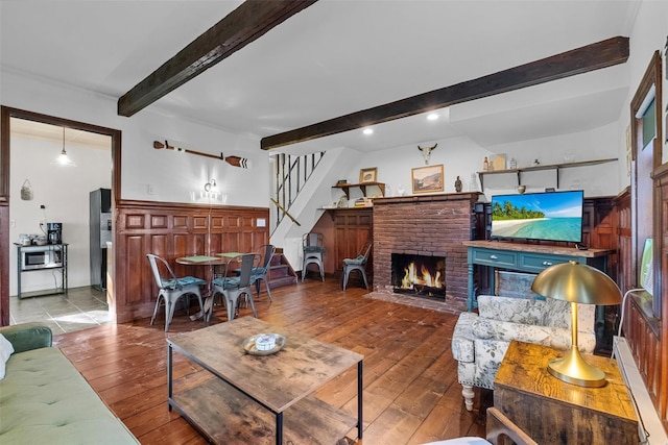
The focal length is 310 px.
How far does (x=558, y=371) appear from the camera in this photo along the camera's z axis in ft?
4.69

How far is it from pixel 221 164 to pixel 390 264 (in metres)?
3.11

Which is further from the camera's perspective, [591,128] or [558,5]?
[591,128]

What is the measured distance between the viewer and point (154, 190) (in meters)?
3.99

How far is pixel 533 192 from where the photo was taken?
4145 mm

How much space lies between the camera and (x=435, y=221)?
4598 mm

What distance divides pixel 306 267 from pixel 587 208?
463cm

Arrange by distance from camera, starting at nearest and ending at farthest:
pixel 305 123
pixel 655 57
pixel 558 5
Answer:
pixel 655 57
pixel 558 5
pixel 305 123

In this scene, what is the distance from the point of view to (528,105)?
10.1 ft

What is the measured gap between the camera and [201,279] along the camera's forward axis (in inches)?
159

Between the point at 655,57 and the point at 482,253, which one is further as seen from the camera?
the point at 482,253

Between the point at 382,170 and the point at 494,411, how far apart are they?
4.99 metres

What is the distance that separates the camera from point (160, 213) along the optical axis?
4020mm

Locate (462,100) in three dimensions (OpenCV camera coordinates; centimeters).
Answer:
(130, -124, 314)

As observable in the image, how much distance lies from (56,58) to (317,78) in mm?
2291

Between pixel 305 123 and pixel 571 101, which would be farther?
pixel 305 123

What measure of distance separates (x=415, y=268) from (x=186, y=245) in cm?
352

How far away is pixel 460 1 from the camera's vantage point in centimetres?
197

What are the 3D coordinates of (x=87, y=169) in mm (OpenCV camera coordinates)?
(-4524, -976, 5680)

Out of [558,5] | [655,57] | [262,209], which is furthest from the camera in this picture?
[262,209]

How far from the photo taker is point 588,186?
3.79 metres

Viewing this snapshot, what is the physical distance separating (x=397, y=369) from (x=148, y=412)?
5.82ft

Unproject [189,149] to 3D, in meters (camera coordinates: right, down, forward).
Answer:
(-2.03, -1.02, 4.34)
